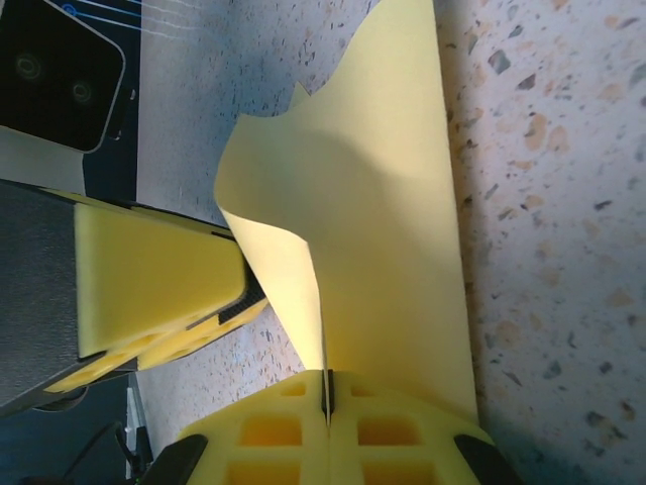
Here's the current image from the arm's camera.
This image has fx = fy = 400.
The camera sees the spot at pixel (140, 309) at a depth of 0.091 meters.
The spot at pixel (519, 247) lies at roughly 0.066 meters from the camera.
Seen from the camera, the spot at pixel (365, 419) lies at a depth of 0.070 meters.
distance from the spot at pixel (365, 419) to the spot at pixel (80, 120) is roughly 0.143 meters
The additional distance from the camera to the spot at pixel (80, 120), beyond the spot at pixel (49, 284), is 0.052 meters.
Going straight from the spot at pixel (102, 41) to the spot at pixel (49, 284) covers 0.099 meters.
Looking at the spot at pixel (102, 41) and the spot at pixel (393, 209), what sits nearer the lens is the spot at pixel (393, 209).
